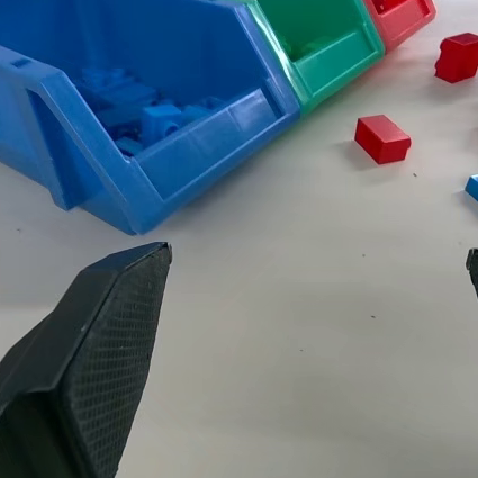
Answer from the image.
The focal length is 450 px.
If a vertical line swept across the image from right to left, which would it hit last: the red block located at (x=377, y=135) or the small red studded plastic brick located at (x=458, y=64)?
the red block
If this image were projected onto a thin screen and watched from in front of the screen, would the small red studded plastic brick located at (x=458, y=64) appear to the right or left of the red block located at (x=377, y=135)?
right
